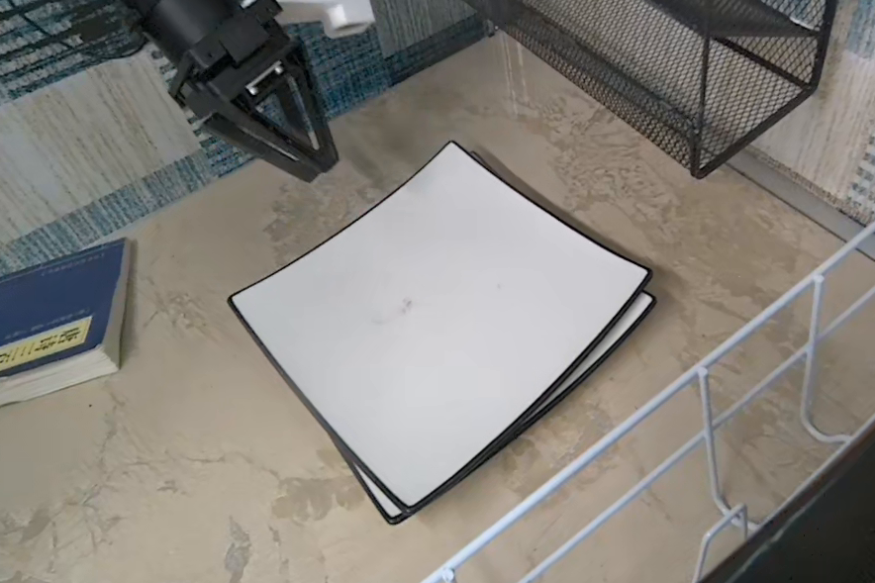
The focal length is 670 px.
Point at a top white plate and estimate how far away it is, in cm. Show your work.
Pixel: (452, 302)
Edge pixels: (316, 413), (545, 210)
Apparent span = sqrt((545 - 316)^2 + (413 - 210)^2) = 306 px
Real span ≈ 21.5 cm
Depth = focal length * real span / apparent span = 670 * 21.5 / 306 = 47.1 cm
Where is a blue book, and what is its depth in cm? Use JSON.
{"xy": [10, 340], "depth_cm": 49.7}
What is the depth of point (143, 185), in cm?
65.0
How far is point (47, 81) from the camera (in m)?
0.557
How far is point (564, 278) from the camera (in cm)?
47.8
